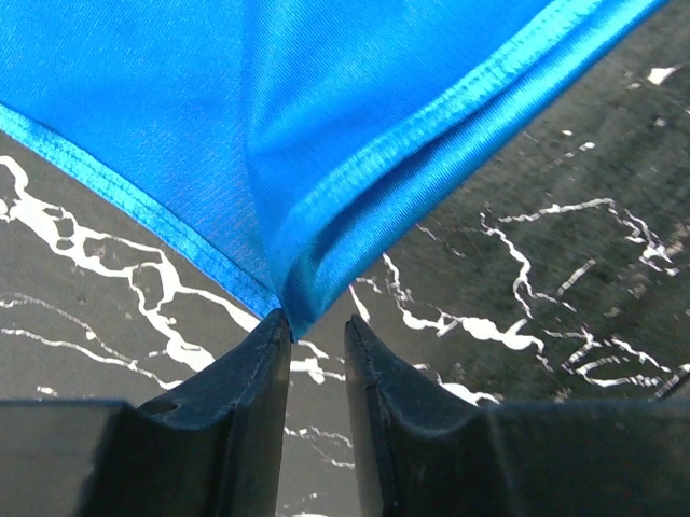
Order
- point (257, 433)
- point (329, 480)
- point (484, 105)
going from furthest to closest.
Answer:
point (329, 480)
point (484, 105)
point (257, 433)

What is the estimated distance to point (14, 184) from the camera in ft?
0.460

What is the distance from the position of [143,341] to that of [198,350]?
0.068ft

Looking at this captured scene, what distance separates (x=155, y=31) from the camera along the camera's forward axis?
120mm

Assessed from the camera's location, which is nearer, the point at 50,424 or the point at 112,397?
the point at 50,424

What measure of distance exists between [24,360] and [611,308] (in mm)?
226

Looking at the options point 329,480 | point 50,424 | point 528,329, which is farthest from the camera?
point 329,480

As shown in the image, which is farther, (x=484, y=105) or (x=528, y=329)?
(x=528, y=329)

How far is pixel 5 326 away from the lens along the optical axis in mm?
165

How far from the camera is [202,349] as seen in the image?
0.577ft

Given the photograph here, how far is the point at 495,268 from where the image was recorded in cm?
16.6

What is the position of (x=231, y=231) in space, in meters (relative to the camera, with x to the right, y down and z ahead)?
(-0.037, -0.009, 0.148)

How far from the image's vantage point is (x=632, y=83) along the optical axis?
0.454 feet

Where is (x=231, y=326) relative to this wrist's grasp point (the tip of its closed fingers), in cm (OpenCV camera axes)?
(-3.3, 0.6, 2.3)

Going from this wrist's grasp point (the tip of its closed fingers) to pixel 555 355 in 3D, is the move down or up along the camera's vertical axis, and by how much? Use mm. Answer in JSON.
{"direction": "down", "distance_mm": 20}

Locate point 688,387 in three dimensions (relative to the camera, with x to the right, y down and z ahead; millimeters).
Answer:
(146, 55, 203)

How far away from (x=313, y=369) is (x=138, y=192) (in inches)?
3.67

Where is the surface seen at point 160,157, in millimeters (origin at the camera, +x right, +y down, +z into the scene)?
(-55, -30, 136)

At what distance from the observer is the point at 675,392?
20.4 centimetres

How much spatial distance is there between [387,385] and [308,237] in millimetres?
61

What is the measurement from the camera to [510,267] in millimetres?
167

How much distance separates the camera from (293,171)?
13.5 cm

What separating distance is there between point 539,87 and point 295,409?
0.485ft

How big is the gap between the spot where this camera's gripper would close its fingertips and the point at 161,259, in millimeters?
57

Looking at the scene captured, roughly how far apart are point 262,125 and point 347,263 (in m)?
0.047

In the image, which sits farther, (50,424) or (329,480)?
(329,480)

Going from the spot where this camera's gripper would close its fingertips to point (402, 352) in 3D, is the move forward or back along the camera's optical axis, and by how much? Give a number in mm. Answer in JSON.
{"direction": "forward", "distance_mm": 34}
